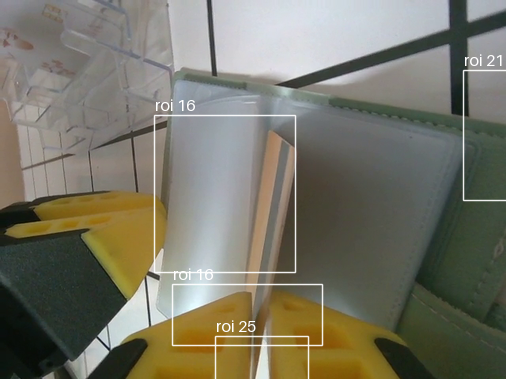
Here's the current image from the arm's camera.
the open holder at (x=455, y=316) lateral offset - right 5 centimetres
